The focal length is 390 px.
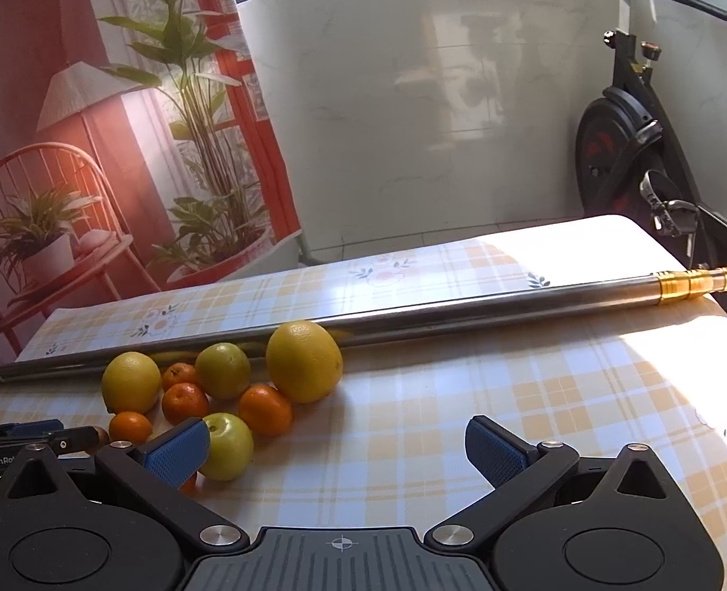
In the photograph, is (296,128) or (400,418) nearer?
(400,418)

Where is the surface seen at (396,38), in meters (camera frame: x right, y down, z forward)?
(0.117, -0.825, 1.072)

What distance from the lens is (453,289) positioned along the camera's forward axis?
0.37m

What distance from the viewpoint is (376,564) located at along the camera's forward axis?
0.162 feet

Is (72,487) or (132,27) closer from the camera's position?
(72,487)

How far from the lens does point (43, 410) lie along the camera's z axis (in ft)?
1.09

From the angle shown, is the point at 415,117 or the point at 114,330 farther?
the point at 415,117

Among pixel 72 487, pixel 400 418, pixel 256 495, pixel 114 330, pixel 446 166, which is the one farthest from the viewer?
pixel 446 166

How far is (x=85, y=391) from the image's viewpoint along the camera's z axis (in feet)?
1.15

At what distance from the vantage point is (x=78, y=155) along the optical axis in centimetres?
70.9

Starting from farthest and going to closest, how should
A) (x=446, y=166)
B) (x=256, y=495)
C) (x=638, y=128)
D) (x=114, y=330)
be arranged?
(x=446, y=166)
(x=638, y=128)
(x=114, y=330)
(x=256, y=495)

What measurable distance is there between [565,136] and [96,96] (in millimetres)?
1450

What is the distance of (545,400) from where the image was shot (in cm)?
24.9

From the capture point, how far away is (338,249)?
1.47m

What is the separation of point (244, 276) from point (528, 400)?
1.01 metres

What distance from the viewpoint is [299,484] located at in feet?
0.77

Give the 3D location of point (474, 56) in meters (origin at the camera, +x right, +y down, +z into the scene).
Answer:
(0.373, -0.789, 1.095)

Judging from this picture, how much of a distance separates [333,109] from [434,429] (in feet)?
3.92

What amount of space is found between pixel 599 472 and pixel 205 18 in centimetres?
116.4

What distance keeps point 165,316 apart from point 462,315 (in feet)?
1.13

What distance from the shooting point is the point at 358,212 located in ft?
4.66

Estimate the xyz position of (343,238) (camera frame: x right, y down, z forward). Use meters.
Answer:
(-0.073, -0.213, 1.472)

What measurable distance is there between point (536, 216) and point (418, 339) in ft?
4.26
